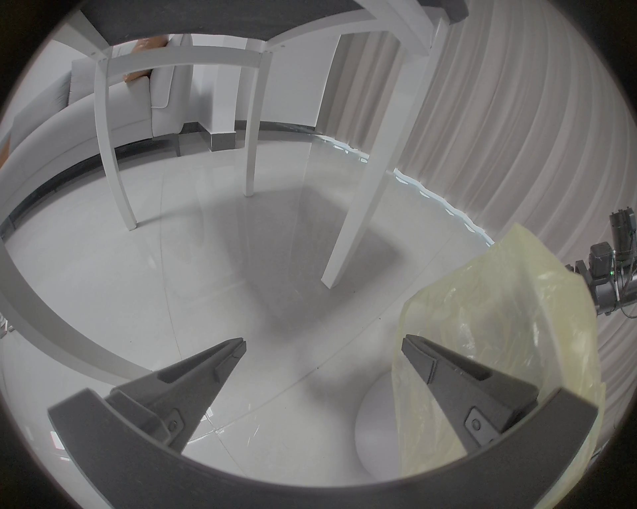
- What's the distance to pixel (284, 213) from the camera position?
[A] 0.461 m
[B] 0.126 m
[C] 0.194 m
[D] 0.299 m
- [A] 0.461 m
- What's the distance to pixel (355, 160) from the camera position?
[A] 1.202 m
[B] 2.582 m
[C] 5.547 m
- [A] 1.202 m
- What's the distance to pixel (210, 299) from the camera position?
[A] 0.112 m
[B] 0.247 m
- [B] 0.247 m
